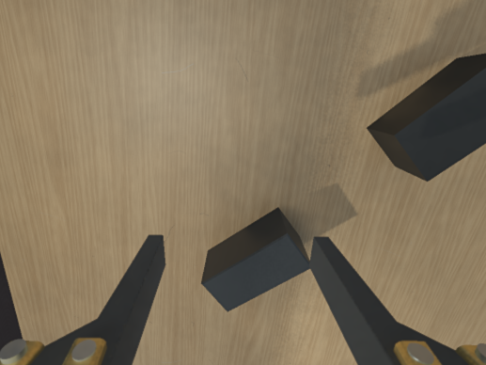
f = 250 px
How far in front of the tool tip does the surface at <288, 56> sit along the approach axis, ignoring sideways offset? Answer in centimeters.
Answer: 11.5 cm
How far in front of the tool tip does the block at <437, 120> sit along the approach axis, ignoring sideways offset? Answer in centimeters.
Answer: 7.2 cm
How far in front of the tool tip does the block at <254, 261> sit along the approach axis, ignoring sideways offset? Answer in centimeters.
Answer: 6.8 cm
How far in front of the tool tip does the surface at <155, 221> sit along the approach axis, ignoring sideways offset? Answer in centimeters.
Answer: 12.1 cm
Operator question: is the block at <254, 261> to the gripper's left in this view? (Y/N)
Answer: N
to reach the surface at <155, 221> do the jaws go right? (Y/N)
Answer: N
